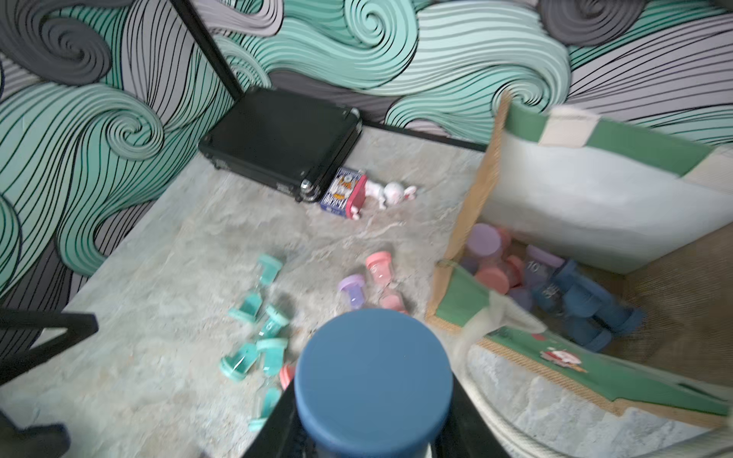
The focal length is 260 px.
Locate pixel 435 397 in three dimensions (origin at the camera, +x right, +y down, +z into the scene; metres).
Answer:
(0.016, 0.039, 0.063)

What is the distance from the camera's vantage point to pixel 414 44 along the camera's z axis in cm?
46.6

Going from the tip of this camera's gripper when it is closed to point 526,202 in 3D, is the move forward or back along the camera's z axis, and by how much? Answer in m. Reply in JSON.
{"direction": "forward", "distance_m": 0.227}

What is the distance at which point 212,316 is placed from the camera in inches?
16.80

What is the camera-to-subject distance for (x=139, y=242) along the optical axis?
51.1 cm

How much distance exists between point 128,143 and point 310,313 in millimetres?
547

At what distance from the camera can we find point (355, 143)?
22.46 inches

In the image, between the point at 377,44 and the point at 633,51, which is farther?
the point at 377,44

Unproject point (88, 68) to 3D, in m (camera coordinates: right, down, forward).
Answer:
(-0.531, -0.276, 0.481)

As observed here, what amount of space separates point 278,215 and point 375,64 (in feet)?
1.127

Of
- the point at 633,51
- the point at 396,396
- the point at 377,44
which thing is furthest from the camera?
the point at 377,44

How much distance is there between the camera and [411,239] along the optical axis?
45.5 centimetres

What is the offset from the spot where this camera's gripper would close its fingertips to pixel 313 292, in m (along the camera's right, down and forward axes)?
(-0.096, 0.053, 0.333)

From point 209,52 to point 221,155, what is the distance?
31.8 cm

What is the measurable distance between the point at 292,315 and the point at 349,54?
48.4 centimetres

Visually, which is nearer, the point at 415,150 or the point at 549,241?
the point at 549,241

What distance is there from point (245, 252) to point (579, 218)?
20.08 inches

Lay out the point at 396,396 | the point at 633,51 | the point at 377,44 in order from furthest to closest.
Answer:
1. the point at 377,44
2. the point at 633,51
3. the point at 396,396

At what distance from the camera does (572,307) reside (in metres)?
0.316

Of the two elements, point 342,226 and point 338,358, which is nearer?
point 338,358

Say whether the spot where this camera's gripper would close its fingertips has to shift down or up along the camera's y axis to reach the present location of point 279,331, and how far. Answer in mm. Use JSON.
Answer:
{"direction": "down", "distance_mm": 102}

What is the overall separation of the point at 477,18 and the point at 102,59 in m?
0.691

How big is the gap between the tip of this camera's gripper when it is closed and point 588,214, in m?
0.320

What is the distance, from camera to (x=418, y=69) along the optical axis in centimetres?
49.6

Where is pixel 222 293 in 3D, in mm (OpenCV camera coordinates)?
(-256, 108, 443)

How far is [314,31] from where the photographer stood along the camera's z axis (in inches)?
20.54

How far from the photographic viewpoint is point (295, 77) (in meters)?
0.627
